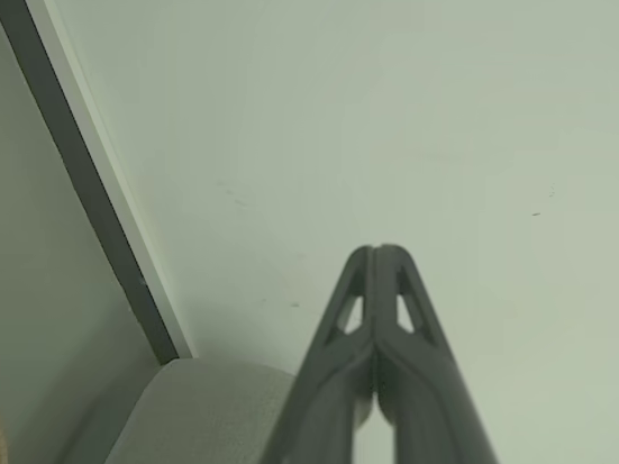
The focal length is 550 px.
Am I right that the point at column 289, row 21 is closer to the camera than the point at column 166, row 245, or not? Answer: yes
Am I right that the point at column 585, row 158 is closer to the camera than the point at column 205, row 28, or not? Answer: yes
Estimate how far from the lens the point at column 510, row 164 is. Answer: approx. 42 cm
Is the point at column 608, row 296 less than 90 cm from the camera? Answer: yes
the depth at the point at column 467, row 240? Answer: approx. 46 cm
